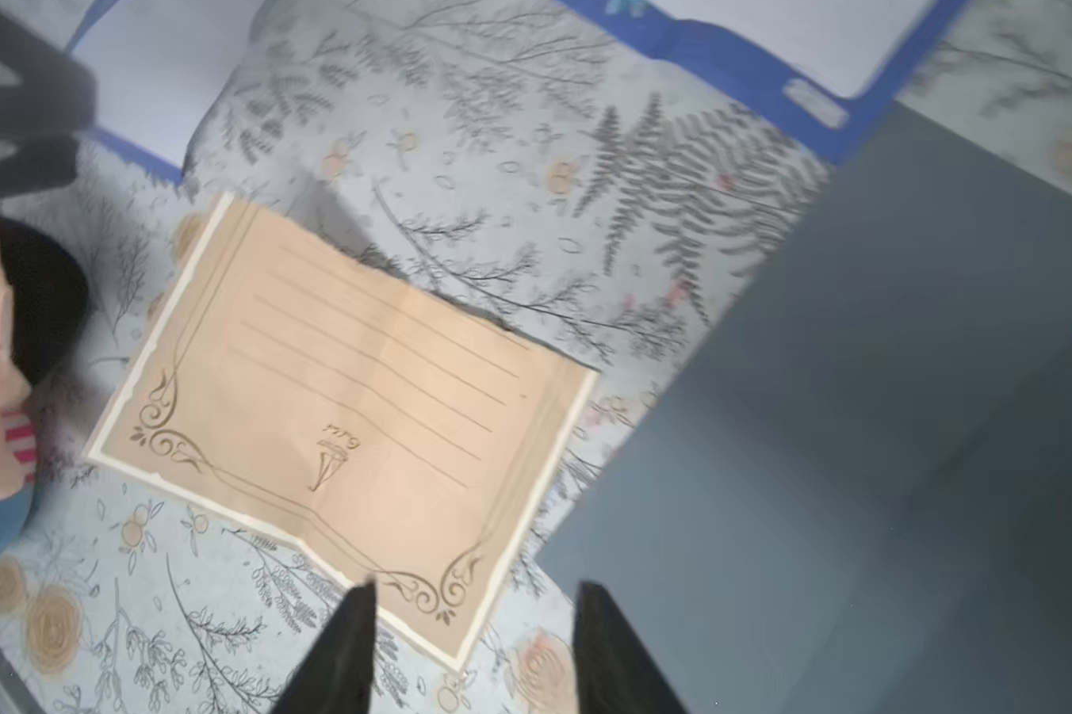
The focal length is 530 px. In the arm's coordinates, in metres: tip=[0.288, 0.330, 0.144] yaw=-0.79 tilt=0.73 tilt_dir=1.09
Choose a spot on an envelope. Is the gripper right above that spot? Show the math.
Envelope: pixel (956, 455)
Where the gripper would land: (561, 520)
Gap right in the image ~ 0.136 m
Gap up in the image ~ 0.025 m
Image right, in the arm's axes = (cos(yaw), sin(yaw)) = (cos(-0.79), sin(-0.79)) = (0.704, -0.710)
Image up, in the arm's axes = (-sin(yaw), cos(yaw)) = (0.710, 0.704)
Move = gap right * image right + gap up * image up = 0.136 * (0.704, -0.710) + 0.025 * (0.710, 0.704) = (0.113, -0.079) m
Goal = tip + move = (0.288, 0.330) + (0.113, -0.079) = (0.401, 0.251) m
Distance to move = sqrt(0.113**2 + (-0.079)**2) = 0.138 m
Lined up (within 0.02 m)? 0.138 >= 0.02, so no
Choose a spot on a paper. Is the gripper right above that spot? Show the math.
Paper: pixel (355, 414)
Where the gripper would land: (561, 520)
Gap right in the image ~ -0.096 m
Gap up in the image ~ 0.040 m
Image right, in the arm's axes = (cos(yaw), sin(yaw)) = (cos(-0.79), sin(-0.79)) = (0.704, -0.710)
Image up, in the arm's axes = (-sin(yaw), cos(yaw)) = (0.710, 0.704)
Move = gap right * image right + gap up * image up = -0.096 * (0.704, -0.710) + 0.040 * (0.710, 0.704) = (-0.039, 0.096) m
Goal = tip + move = (0.288, 0.330) + (-0.039, 0.096) = (0.249, 0.426) m
Distance to move = sqrt((-0.039)**2 + 0.096**2) = 0.104 m
Lined up (within 0.02 m)? 0.104 >= 0.02, so no
